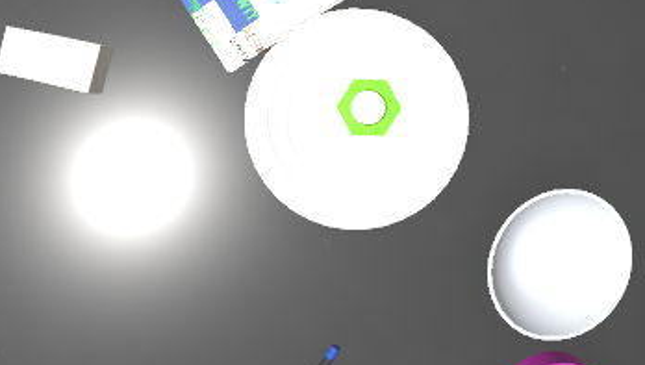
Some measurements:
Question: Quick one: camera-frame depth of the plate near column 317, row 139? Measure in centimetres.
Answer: The camera is 39.3 centimetres from the plate near column 317, row 139.

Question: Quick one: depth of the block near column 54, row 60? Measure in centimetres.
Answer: The camera is 37.2 centimetres from the block near column 54, row 60.

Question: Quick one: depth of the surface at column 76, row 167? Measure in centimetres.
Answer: The camera is 40.8 centimetres from the surface at column 76, row 167.

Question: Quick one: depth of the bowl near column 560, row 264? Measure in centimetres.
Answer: The camera is 39.6 centimetres from the bowl near column 560, row 264.

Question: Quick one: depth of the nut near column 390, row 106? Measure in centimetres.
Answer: The camera is 36.7 centimetres from the nut near column 390, row 106.

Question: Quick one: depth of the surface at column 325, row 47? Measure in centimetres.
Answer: The camera is 37.8 centimetres from the surface at column 325, row 47.

